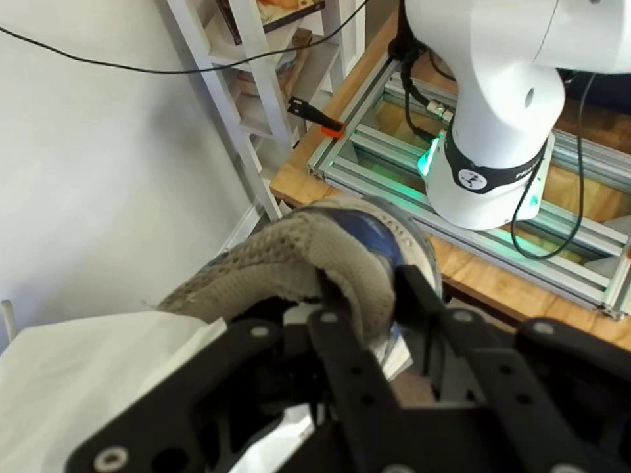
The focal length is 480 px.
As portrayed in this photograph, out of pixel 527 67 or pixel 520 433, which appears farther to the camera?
pixel 527 67

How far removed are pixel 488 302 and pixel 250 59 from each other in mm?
600

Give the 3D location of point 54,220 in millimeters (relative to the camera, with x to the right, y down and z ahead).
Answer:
(-513, -32, 918)

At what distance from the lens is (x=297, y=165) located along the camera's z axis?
0.826 m

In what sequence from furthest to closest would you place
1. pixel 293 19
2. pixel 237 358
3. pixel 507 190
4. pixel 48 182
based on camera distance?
pixel 293 19
pixel 48 182
pixel 507 190
pixel 237 358

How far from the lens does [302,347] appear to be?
122mm

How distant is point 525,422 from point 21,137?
0.890 m

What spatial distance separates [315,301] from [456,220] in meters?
0.601

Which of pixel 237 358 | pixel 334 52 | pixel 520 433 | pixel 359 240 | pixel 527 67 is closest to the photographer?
pixel 520 433

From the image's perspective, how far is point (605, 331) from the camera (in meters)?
0.687

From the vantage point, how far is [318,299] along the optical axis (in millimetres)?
150

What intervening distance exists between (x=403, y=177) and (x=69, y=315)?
818 mm

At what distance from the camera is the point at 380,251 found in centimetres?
16.3

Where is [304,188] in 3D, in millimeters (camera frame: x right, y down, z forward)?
(-19, -81, 814)

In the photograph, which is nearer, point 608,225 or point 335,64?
point 608,225

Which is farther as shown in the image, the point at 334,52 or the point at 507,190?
the point at 334,52

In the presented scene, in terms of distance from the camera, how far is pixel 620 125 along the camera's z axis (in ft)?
2.552

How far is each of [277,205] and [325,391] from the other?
1.507 meters

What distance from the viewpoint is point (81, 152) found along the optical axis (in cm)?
90.3

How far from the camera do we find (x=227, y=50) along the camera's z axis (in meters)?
0.952

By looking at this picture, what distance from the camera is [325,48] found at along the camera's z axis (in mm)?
1227

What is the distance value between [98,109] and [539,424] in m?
0.968

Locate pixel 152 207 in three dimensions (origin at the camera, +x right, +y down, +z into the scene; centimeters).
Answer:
(-40.9, -7.3, 118.3)
